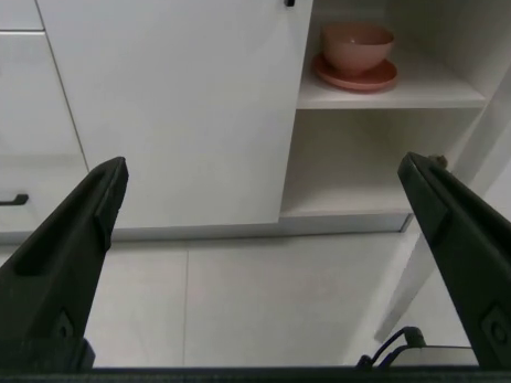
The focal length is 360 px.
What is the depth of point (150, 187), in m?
0.728
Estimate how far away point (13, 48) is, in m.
0.534
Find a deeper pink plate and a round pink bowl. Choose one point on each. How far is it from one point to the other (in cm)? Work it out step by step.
Deeper pink plate: pixel (375, 80), depth ≈ 69.8 cm
Round pink bowl: pixel (360, 34), depth ≈ 76.4 cm
Offset in the image plane ≈ 11.6 cm
Depth offset = 76.4 - 69.8 = 6.6 cm
Total distance = sqrt(offset in the image plane^2 + depth offset^2) = sqrt(11.6^2 + 6.6^2) = 13.3 cm
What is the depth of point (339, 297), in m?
0.823
